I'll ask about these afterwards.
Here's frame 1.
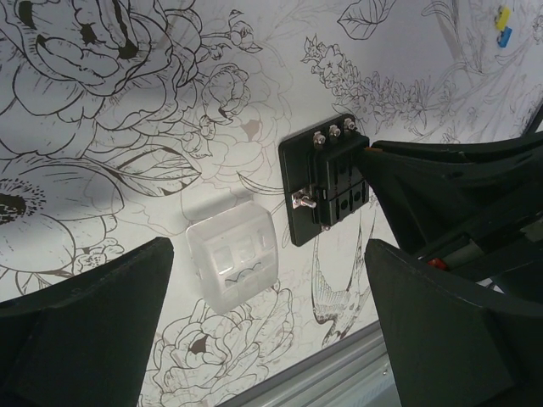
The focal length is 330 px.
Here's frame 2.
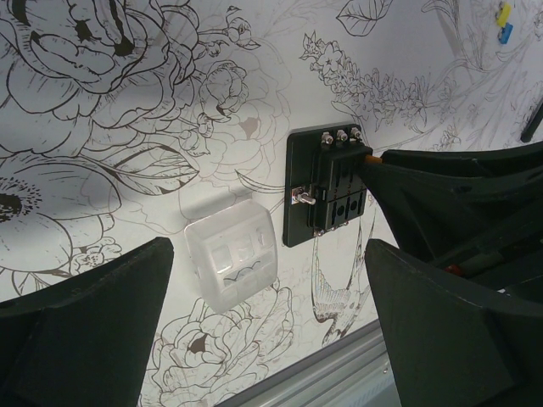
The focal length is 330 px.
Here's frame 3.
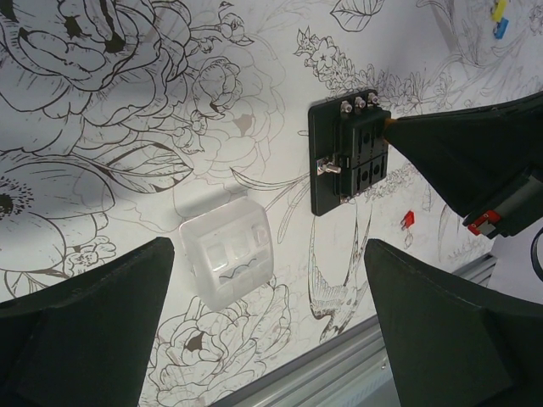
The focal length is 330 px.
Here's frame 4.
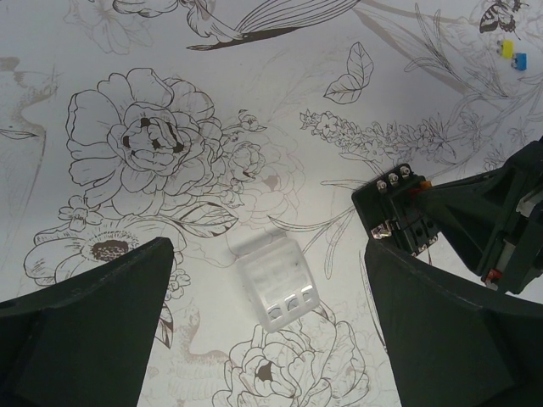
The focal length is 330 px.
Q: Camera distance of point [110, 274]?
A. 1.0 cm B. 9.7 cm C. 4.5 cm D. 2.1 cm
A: B. 9.7 cm
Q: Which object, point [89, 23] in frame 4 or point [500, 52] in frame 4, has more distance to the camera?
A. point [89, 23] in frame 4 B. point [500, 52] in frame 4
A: B. point [500, 52] in frame 4
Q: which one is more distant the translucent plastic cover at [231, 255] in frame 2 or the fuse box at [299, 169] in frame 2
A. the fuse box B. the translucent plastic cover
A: A. the fuse box
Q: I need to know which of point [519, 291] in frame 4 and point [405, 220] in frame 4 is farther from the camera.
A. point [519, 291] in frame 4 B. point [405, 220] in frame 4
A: B. point [405, 220] in frame 4
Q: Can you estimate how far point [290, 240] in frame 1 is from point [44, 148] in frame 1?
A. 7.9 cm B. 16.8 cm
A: B. 16.8 cm
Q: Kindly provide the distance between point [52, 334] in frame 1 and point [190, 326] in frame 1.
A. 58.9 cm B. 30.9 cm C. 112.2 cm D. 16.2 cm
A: D. 16.2 cm
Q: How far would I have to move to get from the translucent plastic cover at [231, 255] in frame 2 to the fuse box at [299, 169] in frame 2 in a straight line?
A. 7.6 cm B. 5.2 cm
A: A. 7.6 cm
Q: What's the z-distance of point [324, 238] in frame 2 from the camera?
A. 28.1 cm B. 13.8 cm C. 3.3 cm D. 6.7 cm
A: A. 28.1 cm
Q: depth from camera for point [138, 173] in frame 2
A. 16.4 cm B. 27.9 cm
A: A. 16.4 cm
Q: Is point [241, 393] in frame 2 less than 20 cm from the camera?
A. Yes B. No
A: B. No
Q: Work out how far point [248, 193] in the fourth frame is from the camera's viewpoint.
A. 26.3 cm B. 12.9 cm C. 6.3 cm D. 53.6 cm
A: A. 26.3 cm
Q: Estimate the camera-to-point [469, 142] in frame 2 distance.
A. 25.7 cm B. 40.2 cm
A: B. 40.2 cm
